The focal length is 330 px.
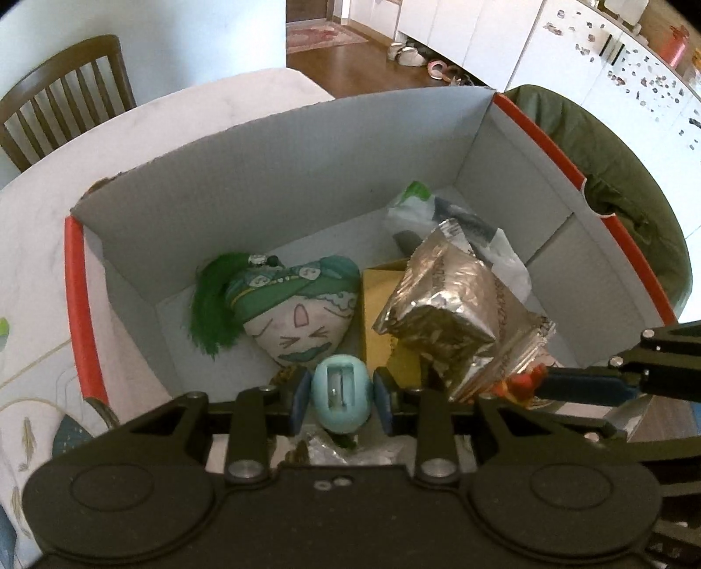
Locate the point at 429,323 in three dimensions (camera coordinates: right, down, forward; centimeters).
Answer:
(3.9, 1.2, 14.8)

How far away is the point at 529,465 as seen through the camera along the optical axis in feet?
0.171

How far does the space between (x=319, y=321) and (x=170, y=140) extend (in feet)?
0.876

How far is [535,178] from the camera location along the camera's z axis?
19.0cm

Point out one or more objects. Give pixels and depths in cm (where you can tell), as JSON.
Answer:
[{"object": "table", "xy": [40, 210]}, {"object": "open cardboard box", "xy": [272, 184], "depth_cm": 17.9}, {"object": "egg-shaped blue pencil sharpener", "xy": [341, 398], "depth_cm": 14.2}, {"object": "green-haired doll", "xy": [298, 315], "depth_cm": 17.2}]

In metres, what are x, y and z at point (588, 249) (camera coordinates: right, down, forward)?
(0.163, -0.033, 0.173)

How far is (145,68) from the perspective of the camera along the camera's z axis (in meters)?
0.684

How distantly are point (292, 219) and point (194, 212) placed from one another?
0.071 m

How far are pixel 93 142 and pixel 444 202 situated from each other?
1.319ft

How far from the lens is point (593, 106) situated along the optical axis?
0.987 metres

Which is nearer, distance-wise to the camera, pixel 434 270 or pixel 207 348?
pixel 434 270

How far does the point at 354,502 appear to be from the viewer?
51 mm

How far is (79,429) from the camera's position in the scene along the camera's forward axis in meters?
0.162

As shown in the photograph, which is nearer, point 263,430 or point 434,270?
point 263,430

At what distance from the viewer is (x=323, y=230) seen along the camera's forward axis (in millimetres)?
241

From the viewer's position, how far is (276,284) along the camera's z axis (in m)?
0.177

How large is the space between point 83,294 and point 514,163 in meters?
0.270

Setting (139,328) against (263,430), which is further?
(139,328)
